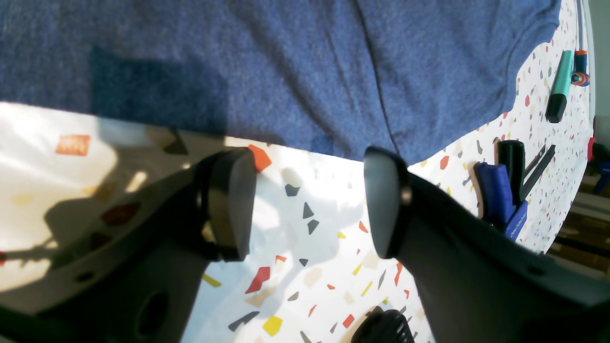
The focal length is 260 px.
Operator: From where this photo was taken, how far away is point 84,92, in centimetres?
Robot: 8.4 centimetres
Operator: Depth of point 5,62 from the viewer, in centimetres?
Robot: 7.3 centimetres
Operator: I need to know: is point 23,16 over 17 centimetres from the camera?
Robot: no
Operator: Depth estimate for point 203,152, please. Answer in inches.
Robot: 4.3 inches
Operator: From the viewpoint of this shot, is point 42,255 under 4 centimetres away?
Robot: no
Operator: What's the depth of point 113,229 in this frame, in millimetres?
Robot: 96 millimetres
